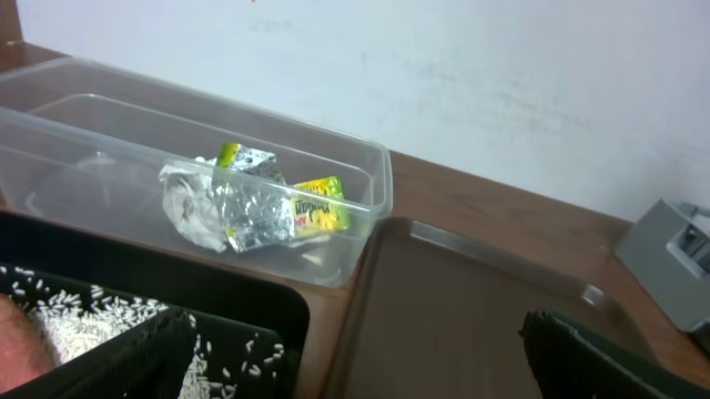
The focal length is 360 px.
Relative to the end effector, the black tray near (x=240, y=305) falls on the left.
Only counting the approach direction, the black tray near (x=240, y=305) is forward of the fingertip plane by 13.3 centimetres.
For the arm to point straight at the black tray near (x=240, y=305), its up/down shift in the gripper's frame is 11.4 centimetres down.
